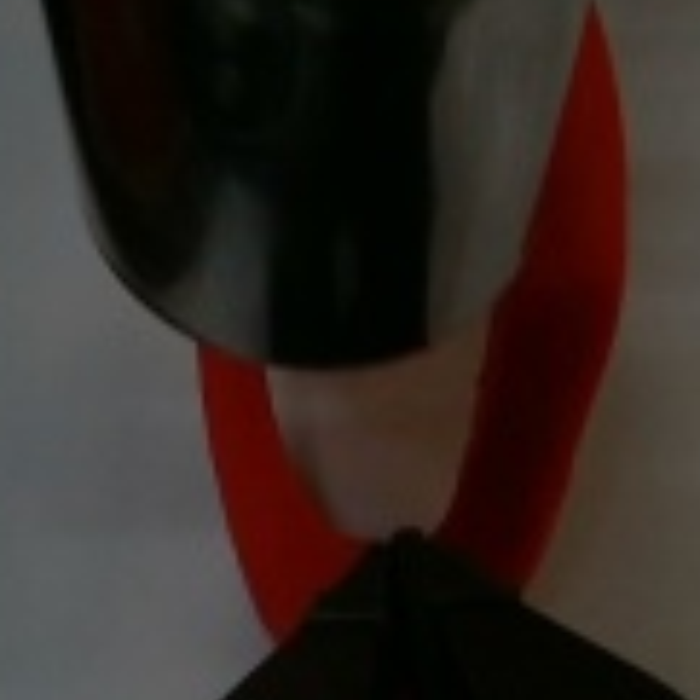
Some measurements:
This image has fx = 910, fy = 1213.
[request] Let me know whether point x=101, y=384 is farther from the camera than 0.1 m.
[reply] yes
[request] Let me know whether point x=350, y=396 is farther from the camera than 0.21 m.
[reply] no
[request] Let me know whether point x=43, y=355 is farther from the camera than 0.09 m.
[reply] yes
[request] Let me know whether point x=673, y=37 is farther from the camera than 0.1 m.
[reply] yes
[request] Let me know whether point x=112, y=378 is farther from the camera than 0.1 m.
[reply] yes
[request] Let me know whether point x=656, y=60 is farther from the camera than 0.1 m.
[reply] yes
